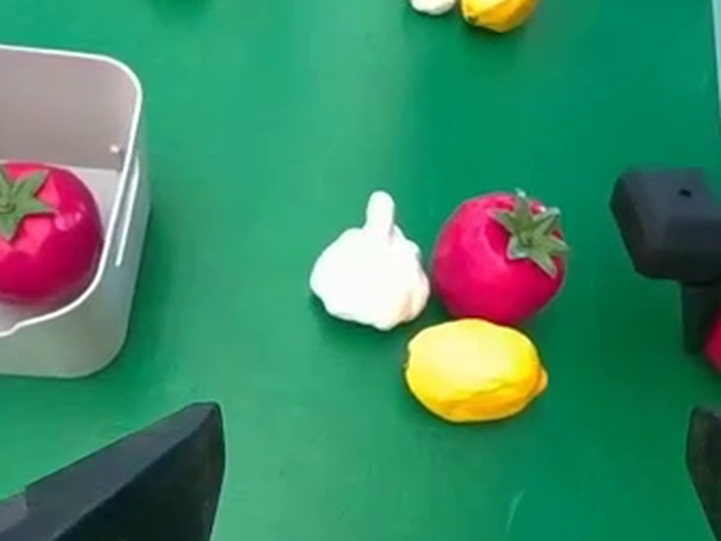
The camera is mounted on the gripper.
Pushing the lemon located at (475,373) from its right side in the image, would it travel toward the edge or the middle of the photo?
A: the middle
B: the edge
A

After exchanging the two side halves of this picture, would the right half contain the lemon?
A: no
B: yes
A

